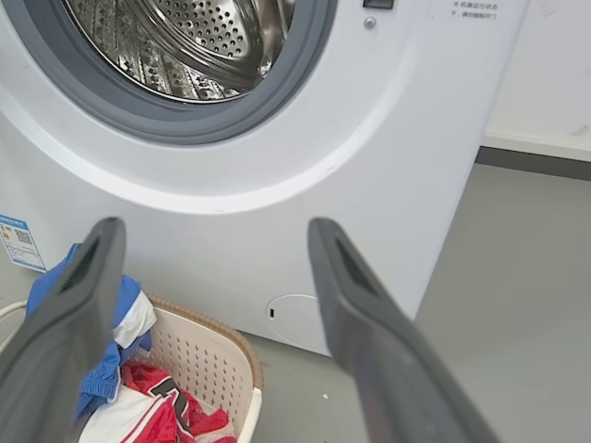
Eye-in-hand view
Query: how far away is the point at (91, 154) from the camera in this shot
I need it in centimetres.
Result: 52.9
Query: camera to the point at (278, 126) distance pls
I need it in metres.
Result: 0.455
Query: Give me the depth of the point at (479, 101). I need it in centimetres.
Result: 38.1
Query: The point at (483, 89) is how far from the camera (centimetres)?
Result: 37.5
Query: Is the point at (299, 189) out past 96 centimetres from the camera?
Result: no
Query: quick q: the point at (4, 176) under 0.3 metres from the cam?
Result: no
